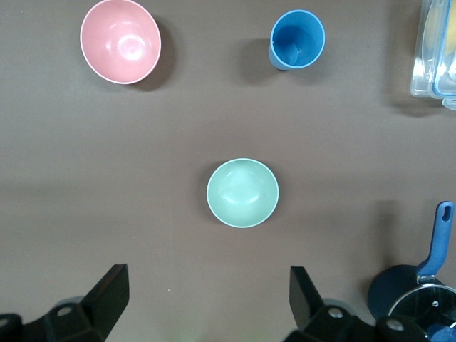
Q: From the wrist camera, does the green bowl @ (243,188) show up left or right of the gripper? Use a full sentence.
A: From the hand's current position, the green bowl is to the right.
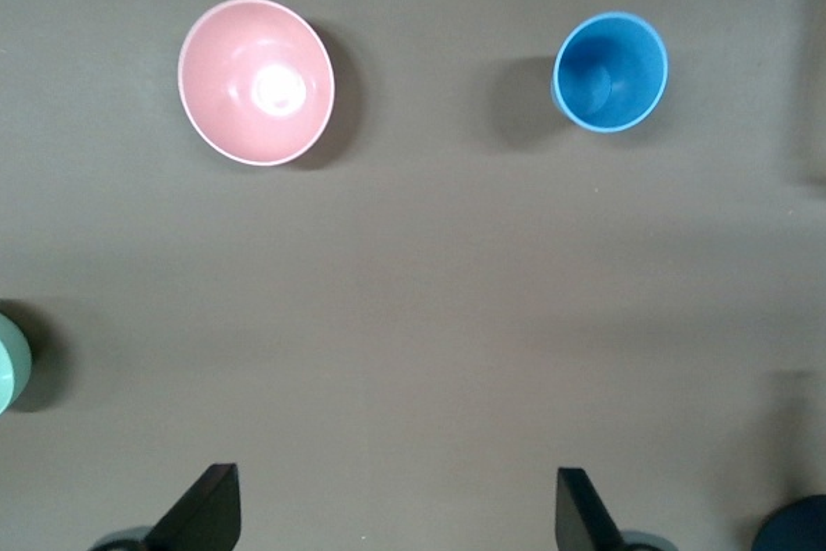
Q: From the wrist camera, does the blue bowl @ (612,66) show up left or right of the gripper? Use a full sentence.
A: From the hand's current position, the blue bowl @ (612,66) is to the right.
